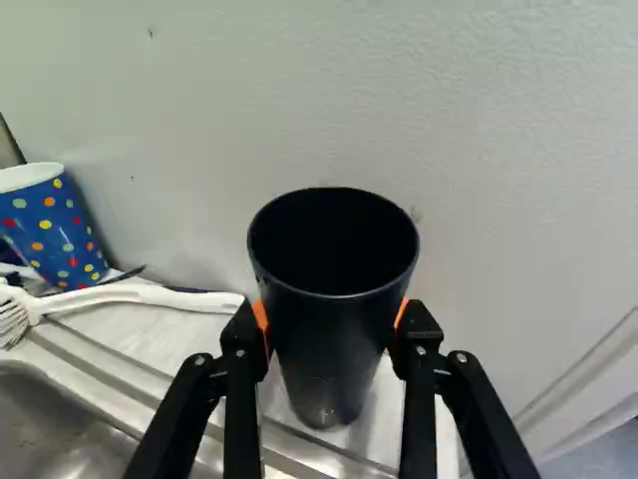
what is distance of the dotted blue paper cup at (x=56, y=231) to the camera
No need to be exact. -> 26 cm
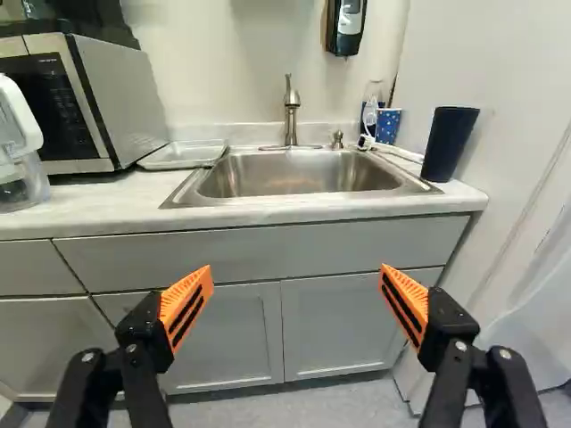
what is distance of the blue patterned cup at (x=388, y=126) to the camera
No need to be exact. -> 80 cm
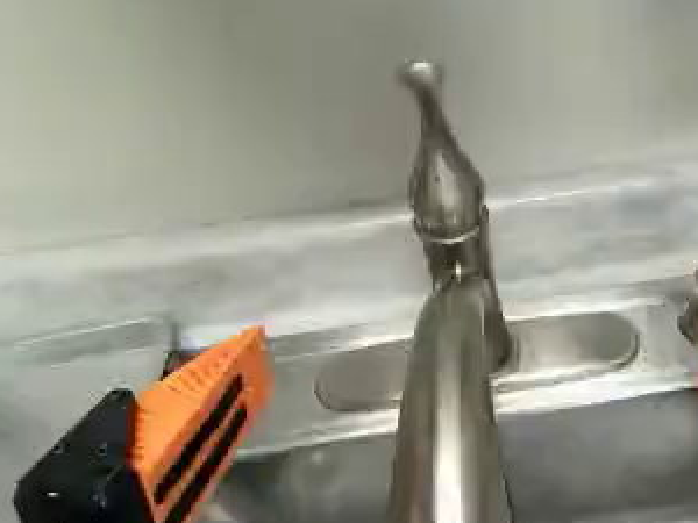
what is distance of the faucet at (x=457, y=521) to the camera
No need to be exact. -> 19 cm
